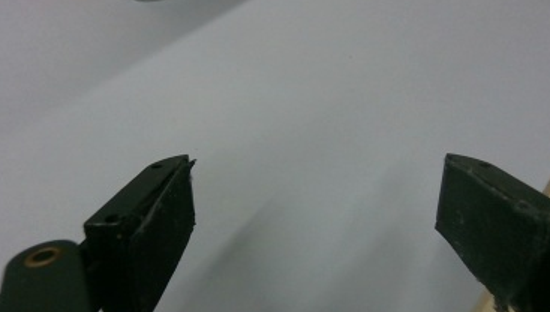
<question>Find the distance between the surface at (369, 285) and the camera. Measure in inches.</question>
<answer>Approx. 4.3 in</answer>
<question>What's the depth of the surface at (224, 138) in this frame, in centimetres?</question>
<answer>Approx. 14.9 cm</answer>
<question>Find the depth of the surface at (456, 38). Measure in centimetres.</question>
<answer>Approx. 17.6 cm</answer>
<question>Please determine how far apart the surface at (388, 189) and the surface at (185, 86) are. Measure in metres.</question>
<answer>Approx. 0.113 m</answer>
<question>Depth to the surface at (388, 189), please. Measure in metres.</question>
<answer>Approx. 0.128 m</answer>
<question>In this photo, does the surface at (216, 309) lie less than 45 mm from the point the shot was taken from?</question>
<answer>No</answer>
